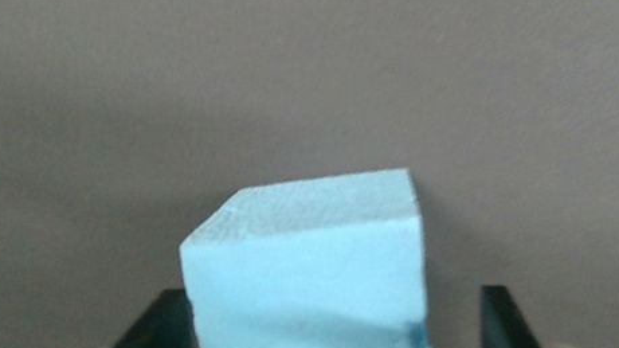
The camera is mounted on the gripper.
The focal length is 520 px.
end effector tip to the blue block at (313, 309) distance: 3.9 cm
